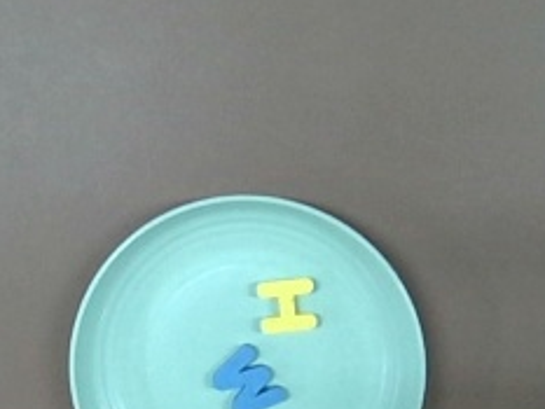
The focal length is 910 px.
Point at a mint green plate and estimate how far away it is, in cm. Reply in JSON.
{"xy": [169, 304], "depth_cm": 52.3}
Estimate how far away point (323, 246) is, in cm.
50.4
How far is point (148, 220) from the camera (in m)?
0.52
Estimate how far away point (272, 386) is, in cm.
52.6
